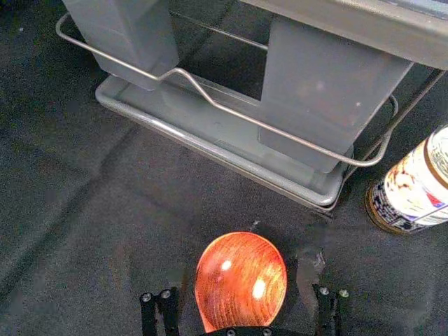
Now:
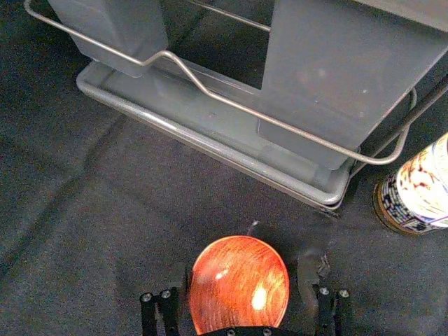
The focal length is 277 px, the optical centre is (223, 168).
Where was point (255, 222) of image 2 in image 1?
[256, 222]
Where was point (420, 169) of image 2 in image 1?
[403, 172]
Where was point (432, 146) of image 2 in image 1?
[413, 151]
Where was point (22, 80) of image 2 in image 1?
[46, 92]
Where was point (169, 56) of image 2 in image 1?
[181, 72]
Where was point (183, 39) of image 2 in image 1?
[191, 55]
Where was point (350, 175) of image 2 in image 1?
[343, 179]
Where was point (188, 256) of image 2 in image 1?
[195, 250]
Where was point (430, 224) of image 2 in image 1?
[414, 222]
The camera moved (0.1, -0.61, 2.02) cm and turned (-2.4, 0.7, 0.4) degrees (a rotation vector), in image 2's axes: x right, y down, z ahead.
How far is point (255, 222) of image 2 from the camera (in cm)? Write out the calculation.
In image 1: (256, 222)
Lens distortion: small
With the camera's turn undone = (256, 222) rotated by (2.4, -0.7, -0.4) degrees = (253, 210)
Parallax in y = 210 - 222 = -12 px
Pixels from centre = 210 - 168 = 42 px
Depth = (focal length × move down - pixels from centre × move ahead) / parallax = (277 × (-0.61) - 42 × 2.02) / (-12) = (-168.97 - 84.84) / (-12) = -253.81 / (-12) = 21.2 cm
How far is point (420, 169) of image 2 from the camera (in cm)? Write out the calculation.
In image 1: (403, 172)
Lens distortion: small
With the camera's turn undone = (403, 172) rotated by (2.4, -0.7, -0.4) degrees = (398, 159)
Parallax in x = 398 - 420 = -22 px
Pixels from centre = 398 - 223 = 175 px
Depth = (focal length × move right - pixels from centre × move ahead) / parallax = (277 × 0.1 - 175 × 2.02) / (-22) = (27.7 - 353.5) / (-22) = -325.8 / (-22) = 14.8 cm
